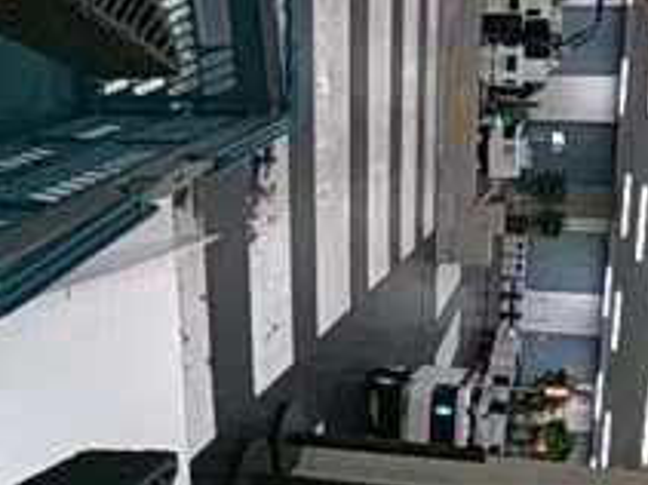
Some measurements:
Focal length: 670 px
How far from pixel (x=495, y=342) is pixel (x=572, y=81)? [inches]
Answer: 187.8 inches
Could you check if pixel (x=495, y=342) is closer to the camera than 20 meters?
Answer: Yes
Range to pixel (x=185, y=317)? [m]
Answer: 2.138 meters
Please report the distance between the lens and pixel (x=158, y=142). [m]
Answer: 0.417 meters
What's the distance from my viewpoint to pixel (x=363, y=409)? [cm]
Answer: 422.5 centimeters
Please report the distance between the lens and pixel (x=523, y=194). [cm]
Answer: 1148.3 centimeters
